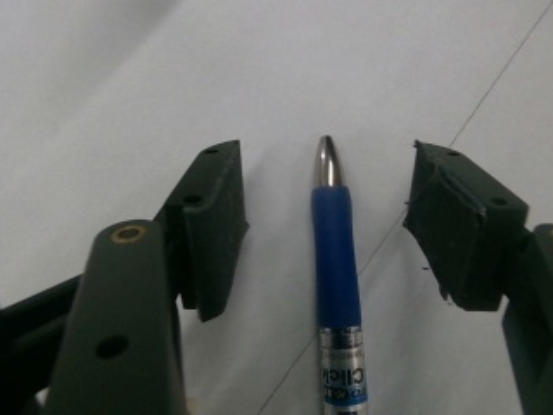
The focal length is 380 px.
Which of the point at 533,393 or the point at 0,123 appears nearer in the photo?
the point at 533,393

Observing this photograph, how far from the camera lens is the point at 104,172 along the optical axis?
0.383ft

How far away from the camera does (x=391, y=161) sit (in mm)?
116

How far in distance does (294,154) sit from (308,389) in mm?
69

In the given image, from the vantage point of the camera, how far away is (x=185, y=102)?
12.0cm

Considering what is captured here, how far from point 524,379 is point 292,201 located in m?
0.07

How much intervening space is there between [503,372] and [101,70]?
15.4 cm

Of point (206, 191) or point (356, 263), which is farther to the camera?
point (356, 263)

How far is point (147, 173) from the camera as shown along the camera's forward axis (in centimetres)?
11.7

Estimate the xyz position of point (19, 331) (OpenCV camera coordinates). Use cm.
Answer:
(-4.4, 2.2, 6.8)

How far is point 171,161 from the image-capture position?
0.385 ft

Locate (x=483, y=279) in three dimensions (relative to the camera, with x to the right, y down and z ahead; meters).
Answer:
(0.043, 0.015, 0.074)

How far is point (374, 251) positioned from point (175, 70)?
0.09 m

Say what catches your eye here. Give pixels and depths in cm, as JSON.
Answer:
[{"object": "blue pen", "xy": [334, 267], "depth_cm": 10.1}]

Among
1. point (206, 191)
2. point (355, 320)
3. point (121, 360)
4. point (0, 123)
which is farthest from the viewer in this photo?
point (0, 123)

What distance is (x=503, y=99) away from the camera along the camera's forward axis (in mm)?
119

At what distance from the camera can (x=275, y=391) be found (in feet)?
0.35

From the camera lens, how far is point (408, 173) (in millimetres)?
115
